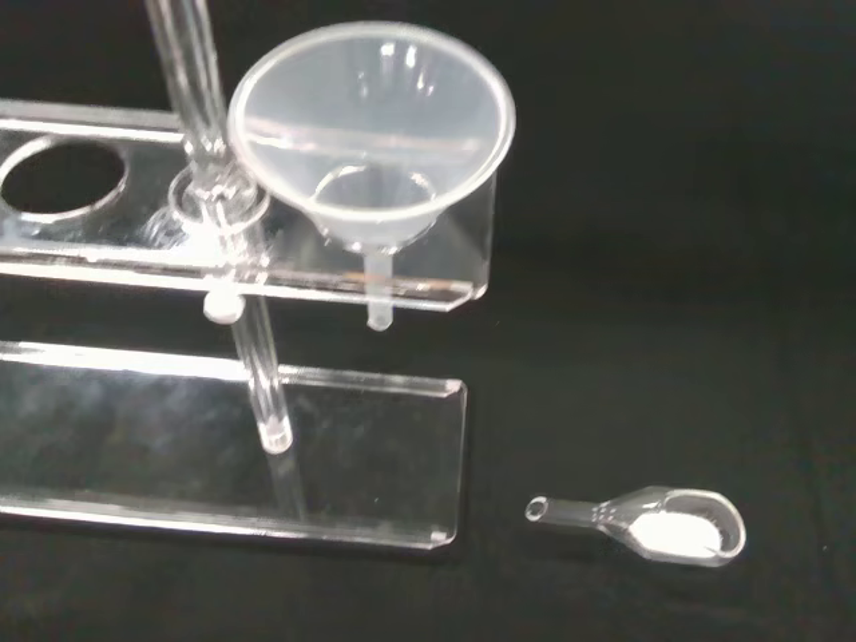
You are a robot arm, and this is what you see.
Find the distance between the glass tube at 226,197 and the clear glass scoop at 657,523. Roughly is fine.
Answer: I'd say 267mm.
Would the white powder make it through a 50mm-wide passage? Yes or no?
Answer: Yes.
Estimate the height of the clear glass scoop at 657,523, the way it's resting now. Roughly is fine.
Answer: Its top is 21mm up.
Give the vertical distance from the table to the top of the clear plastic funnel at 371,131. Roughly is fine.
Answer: Its top is 226mm up.
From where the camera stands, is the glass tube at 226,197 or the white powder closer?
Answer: The glass tube is nearer the lens.
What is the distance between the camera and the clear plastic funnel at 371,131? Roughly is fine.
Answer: 299mm from the camera.
